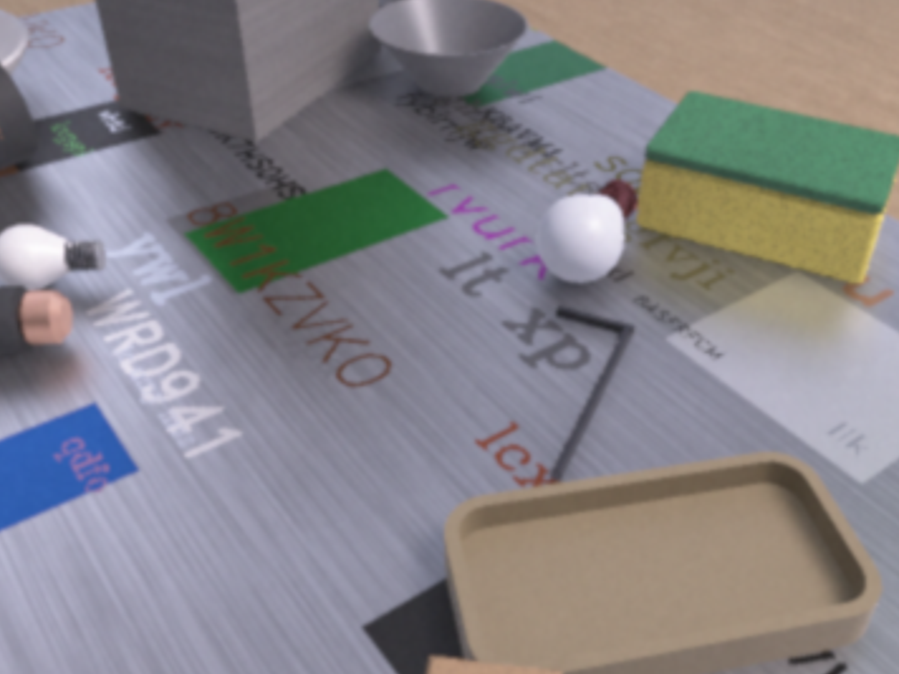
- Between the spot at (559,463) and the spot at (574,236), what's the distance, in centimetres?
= 10
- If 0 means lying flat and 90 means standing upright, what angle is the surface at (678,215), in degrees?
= 90
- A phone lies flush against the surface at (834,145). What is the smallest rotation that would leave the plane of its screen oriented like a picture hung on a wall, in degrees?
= 90
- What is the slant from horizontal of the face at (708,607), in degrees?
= 0
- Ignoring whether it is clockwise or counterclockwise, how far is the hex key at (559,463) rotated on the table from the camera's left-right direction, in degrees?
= 65
